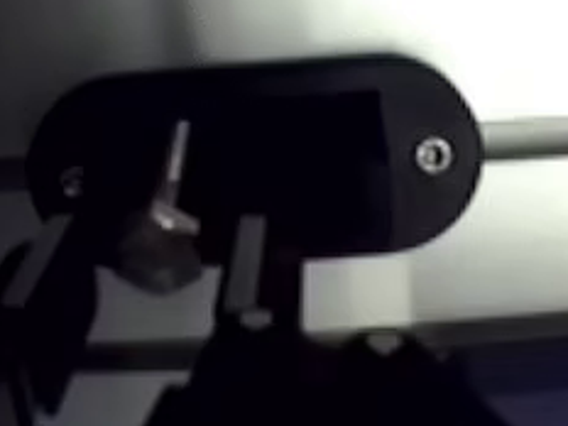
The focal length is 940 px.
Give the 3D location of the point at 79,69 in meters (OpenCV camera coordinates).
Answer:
(-0.048, -0.033, 0.215)

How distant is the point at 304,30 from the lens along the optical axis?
209 millimetres

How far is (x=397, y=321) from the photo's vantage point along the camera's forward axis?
230mm

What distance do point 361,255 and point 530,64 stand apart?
59 millimetres

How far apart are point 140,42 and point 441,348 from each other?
10.6 centimetres

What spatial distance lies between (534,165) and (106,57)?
0.340ft

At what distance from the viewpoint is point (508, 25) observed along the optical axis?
0.207 m

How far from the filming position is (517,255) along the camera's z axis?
22.4cm

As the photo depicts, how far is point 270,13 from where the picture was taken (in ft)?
0.684

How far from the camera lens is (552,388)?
0.203 m

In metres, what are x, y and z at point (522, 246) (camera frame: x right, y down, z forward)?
(0.058, 0.008, 0.223)

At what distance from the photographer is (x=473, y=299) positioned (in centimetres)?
22.8

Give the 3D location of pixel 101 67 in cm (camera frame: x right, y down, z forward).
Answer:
(-4.3, -3.4, 21.4)

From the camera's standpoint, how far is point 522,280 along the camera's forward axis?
226mm

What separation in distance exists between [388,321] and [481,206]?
3.7 centimetres

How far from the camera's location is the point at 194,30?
0.691 ft

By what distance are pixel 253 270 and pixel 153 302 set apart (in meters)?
0.086

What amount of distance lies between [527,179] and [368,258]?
43mm
